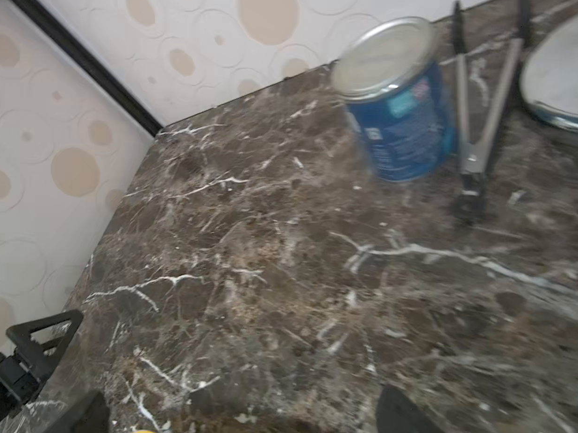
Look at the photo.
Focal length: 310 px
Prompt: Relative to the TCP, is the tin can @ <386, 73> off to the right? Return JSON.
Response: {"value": true}

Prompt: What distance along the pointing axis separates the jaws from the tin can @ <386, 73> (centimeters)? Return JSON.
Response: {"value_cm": 21.4}

